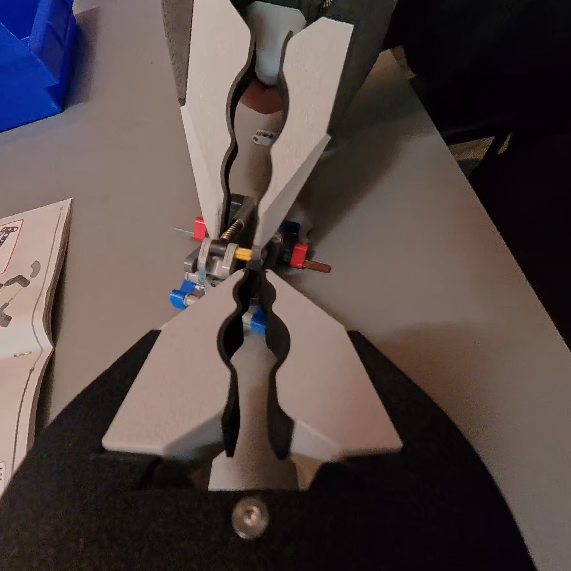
What is the distance between the camera and the spot at pixel (212,63)?

approximately 13.4 cm

How far is the spot at pixel (30,68) from where the picture was taken?

approximately 26.7 cm

please estimate depth for the spot at pixel (502,466)

approximately 14.0 cm

the depth at the spot at pixel (108,285)?

approximately 20.5 cm

Which has the larger distance to the camera, the spot at pixel (462,407) or the spot at pixel (306,290)?

the spot at pixel (306,290)

Looking at this photo, what's the depth of the spot at pixel (2,466)?

approximately 14.6 cm

